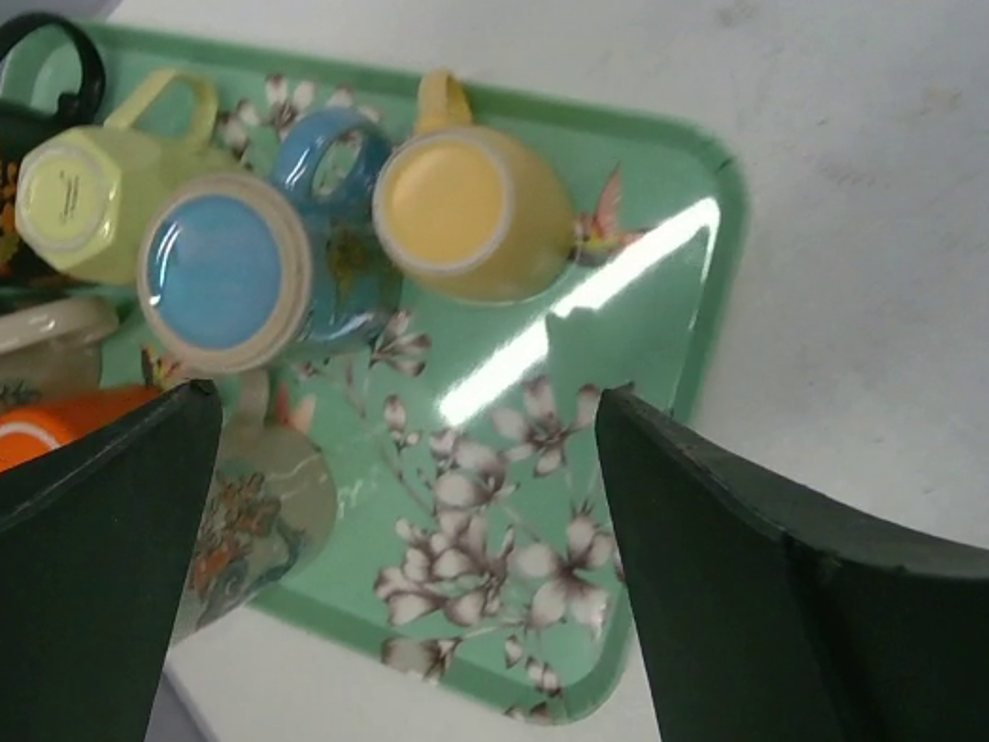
Prompt: If the robot pushed the blue butterfly mug at (270, 270) sideways toward the yellow mug at (472, 210), would it push to the right or left, as seen by the camera?
Response: right

Prompt: In the camera view, does sliding the blue butterfly mug at (270, 270) away from the yellow mug at (472, 210) mean moving it right or left?
Response: left

